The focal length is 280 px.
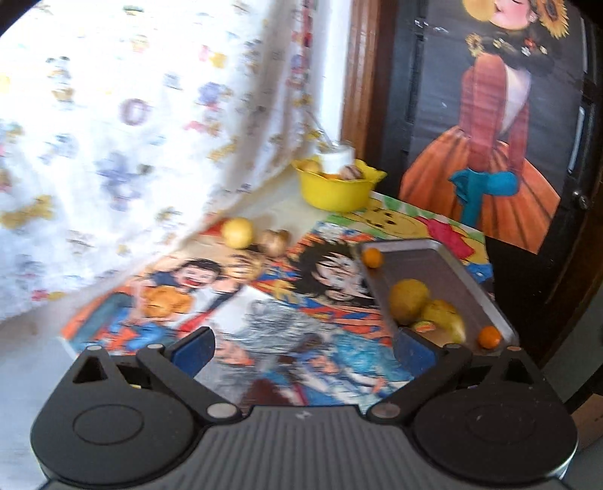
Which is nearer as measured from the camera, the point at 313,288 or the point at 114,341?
the point at 114,341

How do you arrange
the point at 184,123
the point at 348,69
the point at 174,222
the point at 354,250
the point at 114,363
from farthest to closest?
the point at 348,69
the point at 354,250
the point at 174,222
the point at 184,123
the point at 114,363

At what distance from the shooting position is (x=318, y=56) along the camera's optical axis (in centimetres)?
60.9

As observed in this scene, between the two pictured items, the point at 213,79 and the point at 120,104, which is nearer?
the point at 120,104

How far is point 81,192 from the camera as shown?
234 mm

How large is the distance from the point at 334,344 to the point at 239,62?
0.434 m

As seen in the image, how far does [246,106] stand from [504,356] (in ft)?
1.551

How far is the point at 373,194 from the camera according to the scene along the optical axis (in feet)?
2.518

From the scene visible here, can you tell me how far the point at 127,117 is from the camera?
0.246 metres

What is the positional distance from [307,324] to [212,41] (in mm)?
424

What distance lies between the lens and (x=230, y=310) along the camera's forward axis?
361mm

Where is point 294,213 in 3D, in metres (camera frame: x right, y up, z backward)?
(-0.023, 0.110, -0.638)

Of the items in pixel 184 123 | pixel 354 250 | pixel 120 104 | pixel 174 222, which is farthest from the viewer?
pixel 354 250

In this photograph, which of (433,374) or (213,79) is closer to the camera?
(433,374)

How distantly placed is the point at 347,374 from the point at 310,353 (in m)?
0.050

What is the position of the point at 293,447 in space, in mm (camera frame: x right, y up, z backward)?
(-2, -38, -48)

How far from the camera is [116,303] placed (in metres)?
0.331

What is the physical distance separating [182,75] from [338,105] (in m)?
0.524

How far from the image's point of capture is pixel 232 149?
42.5 cm

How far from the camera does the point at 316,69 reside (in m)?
0.628

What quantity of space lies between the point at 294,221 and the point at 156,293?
1.099 ft

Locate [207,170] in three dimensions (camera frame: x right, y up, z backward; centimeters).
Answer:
(-14.8, 14.0, -39.6)

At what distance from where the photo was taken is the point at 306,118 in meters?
0.627
